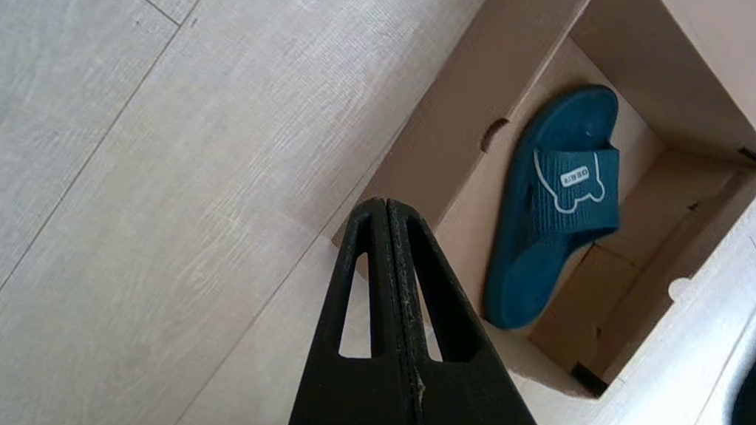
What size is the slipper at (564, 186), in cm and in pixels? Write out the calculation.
Physical size ≈ 25.0 cm
Opposite edges: (541, 311), (584, 87)
Size in pixels = √((584 − 541)² + (311 − 87)²) = 228 px
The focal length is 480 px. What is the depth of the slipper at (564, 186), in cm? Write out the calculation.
Distance = focal length × physical size ÷ size in pixels = 480 × 25.0 ÷ 228 = 52.6 cm
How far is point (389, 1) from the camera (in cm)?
38.7
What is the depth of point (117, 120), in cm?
34.6
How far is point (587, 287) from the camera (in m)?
0.567
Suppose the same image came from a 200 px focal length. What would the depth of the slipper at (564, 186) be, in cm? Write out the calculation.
Distance = focal length × physical size ÷ size in pixels = 200 × 25.0 ÷ 228 = 21.9 cm
